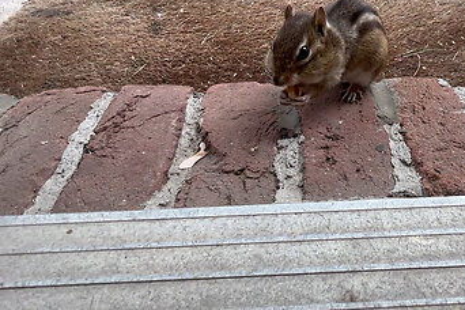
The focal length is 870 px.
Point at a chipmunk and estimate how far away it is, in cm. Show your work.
Location: (328, 50)
Opposite edges: (273, 74), (384, 29)
Span in pixels = √((384 - 273)² + (74 - 29)²) = 120 px
Physical span ≈ 9.1 cm
Depth = focal length · physical span / span in pixels = 870 · 9.1 / 120 = 66.0 cm
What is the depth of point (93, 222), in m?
0.500
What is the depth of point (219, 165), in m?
0.548
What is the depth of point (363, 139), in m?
0.568
